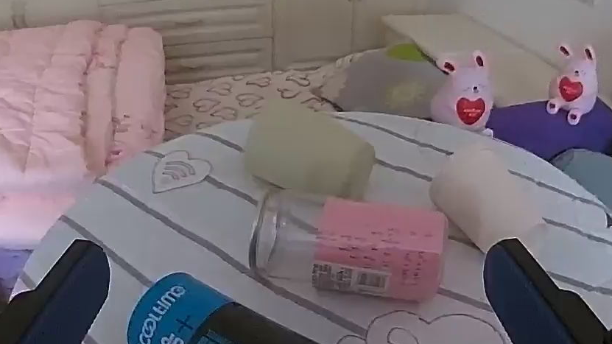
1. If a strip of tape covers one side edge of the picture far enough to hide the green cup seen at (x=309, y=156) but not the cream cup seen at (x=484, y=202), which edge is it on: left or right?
left
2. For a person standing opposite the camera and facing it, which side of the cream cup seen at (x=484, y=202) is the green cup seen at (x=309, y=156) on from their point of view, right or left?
right
